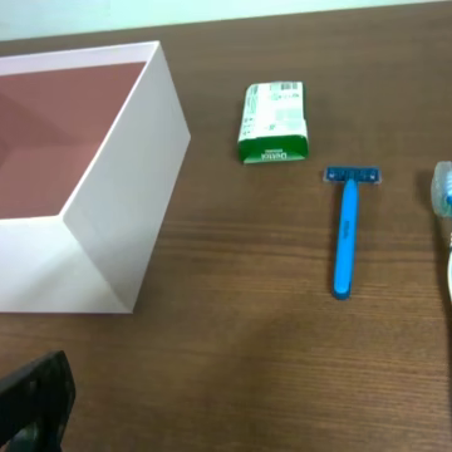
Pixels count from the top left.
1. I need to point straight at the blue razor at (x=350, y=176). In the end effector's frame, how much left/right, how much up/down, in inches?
Right by 2.4 in, then down by 1.0 in.
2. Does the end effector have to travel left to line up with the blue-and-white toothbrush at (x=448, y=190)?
No.
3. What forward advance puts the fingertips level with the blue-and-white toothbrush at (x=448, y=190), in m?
0.184 m.
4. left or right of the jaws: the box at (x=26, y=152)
Left.
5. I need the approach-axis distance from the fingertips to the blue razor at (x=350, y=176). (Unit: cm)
22.6 cm.
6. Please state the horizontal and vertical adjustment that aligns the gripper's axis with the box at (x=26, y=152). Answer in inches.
Left by 9.6 in, then down by 1.3 in.
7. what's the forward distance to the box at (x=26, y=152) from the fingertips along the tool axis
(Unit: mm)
327 mm.
